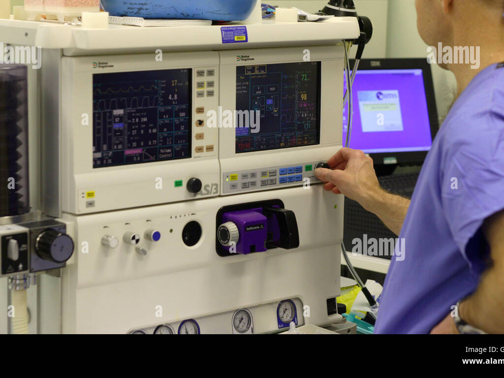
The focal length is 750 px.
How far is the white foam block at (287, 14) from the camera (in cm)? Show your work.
Edge pixels: (274, 14), (298, 15)
Actual size ≈ 4.4 cm
Size in the image = √((298 − 274)² + (15 − 14)²) = 24 px
Depth = focal length × actual size ÷ size in the image = 750 × 4.4 ÷ 24 = 137.5 cm
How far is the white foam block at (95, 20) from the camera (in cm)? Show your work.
Edge pixels: (81, 19), (109, 19)
Actual size ≈ 4.3 cm
Size in the image = 109 − 81 = 28 px
Depth = focal length × actual size ÷ size in the image = 750 × 4.3 ÷ 28 = 115.2 cm
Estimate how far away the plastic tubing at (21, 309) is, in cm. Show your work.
Edge pixels: (20, 290), (20, 334)
Actual size ≈ 7.0 cm
Size in the image = 334 − 290 = 44 px
Depth = focal length × actual size ÷ size in the image = 750 × 7.0 ÷ 44 = 119.3 cm
